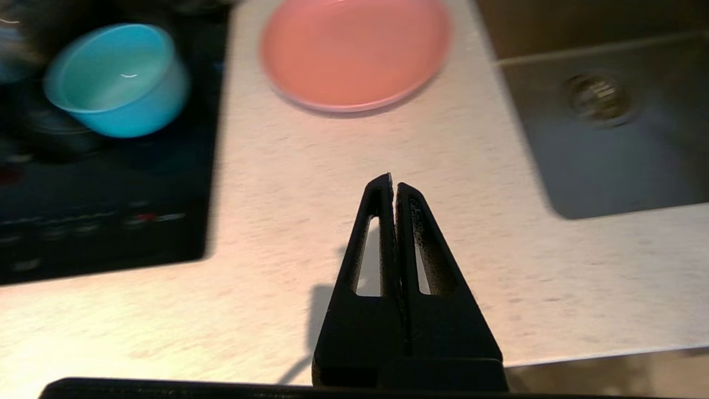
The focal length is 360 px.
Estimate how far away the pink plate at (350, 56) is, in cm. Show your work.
True span ≈ 19.2 cm
Opposite edges: (260, 56), (445, 56)
Apparent span = 445 - 260 = 185 px
Depth = focal length · true span / apparent span = 360 · 19.2 / 185 = 37.4 cm
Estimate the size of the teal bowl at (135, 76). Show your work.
True span ≈ 11.5 cm
Opposite edges: (61, 109), (179, 57)
Apparent span = √((179 - 61)² + (109 - 57)²) = 129 px
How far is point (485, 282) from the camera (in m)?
0.276
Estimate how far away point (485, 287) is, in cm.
27.5
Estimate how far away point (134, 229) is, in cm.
32.6
